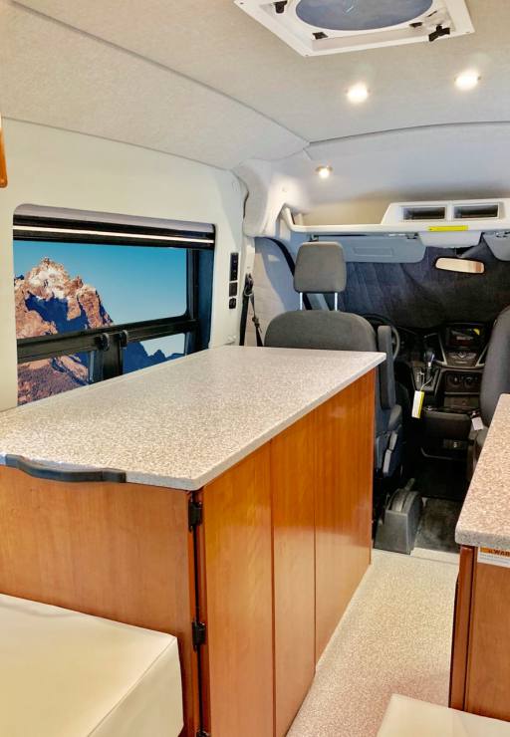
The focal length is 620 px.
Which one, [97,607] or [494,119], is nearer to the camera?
[97,607]

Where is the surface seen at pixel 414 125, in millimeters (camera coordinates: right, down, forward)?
(749, -1137, 2896)

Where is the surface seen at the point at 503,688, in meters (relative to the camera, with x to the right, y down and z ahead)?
(0.47, 0.61, 1.18)

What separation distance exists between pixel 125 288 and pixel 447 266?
85.0 inches

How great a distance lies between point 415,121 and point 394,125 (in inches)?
4.4

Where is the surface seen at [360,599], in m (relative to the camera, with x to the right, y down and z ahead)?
(0.44, 0.98, 2.62)

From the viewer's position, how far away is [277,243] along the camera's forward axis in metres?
4.10

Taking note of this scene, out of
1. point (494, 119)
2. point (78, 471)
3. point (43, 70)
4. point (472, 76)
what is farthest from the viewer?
point (494, 119)

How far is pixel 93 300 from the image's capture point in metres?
2.92

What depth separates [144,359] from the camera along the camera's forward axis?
315 centimetres

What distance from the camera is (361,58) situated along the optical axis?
2008mm

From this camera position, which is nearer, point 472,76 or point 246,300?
point 472,76

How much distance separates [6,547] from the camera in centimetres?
148

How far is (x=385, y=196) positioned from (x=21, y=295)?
2.33m

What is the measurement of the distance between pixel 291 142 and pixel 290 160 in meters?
0.28

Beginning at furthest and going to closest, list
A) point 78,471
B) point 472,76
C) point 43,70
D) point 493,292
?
point 493,292, point 472,76, point 43,70, point 78,471

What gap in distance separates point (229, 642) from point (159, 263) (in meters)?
2.38

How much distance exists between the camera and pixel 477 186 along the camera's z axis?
11.8 feet

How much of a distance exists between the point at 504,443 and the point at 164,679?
1.03 m

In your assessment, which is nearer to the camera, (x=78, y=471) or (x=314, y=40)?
(x=78, y=471)

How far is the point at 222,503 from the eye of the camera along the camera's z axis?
4.49 ft

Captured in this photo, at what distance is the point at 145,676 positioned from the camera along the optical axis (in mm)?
1175

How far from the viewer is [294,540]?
184 centimetres
